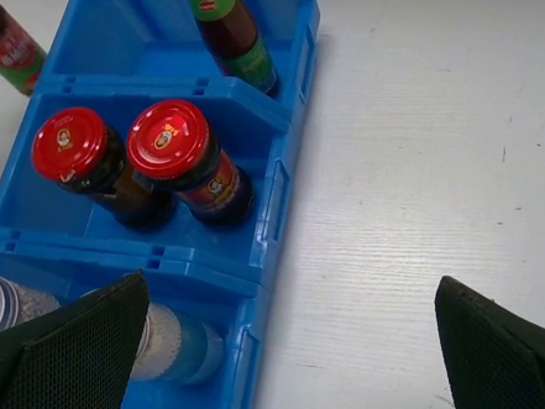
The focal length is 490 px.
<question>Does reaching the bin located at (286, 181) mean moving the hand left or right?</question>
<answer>My answer: left.</answer>
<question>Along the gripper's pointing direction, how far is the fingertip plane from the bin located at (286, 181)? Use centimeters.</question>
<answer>24.5 cm ahead.</answer>
